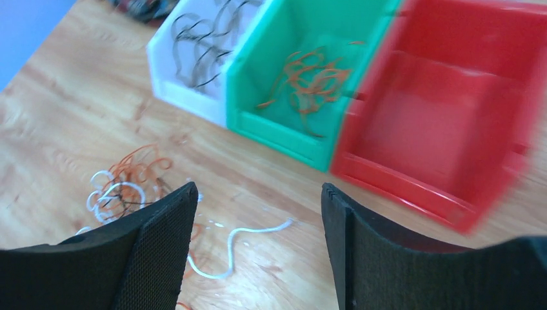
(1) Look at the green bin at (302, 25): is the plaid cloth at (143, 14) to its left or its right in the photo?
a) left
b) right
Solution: a)
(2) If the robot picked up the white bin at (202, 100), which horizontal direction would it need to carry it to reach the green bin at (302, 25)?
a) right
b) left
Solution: a)
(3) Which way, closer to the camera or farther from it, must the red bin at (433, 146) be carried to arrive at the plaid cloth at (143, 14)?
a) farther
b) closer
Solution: a)
